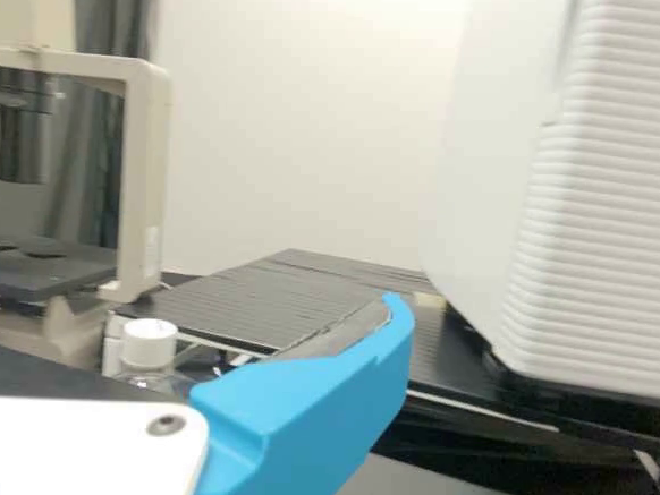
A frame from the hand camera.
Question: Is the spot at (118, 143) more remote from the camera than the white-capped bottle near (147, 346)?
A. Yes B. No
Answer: A

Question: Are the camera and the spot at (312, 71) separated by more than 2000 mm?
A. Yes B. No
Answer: B

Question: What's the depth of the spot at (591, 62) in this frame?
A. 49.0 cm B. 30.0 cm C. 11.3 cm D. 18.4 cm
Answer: B

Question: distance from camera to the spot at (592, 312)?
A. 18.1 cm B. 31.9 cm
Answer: B

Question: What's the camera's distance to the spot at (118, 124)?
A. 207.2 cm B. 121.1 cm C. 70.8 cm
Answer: B

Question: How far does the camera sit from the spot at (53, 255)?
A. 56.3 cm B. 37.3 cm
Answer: A

